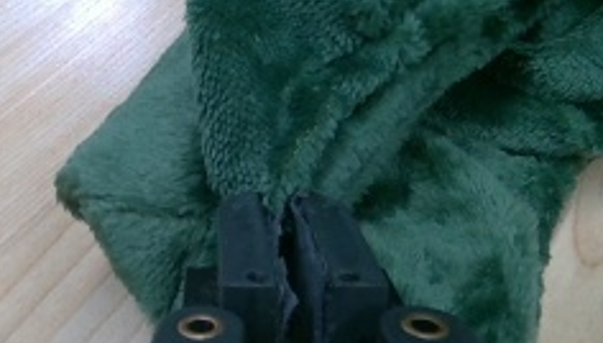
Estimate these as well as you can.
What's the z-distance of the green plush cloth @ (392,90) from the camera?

roughly 12.0 cm

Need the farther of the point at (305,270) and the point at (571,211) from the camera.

the point at (571,211)

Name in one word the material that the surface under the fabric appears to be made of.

Wood

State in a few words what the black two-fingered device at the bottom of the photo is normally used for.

Gripping and picking up objects

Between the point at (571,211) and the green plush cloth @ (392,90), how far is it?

roughly 8.1 cm

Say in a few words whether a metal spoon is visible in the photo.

No, there's no spoon.

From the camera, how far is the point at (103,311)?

roughly 14.8 cm

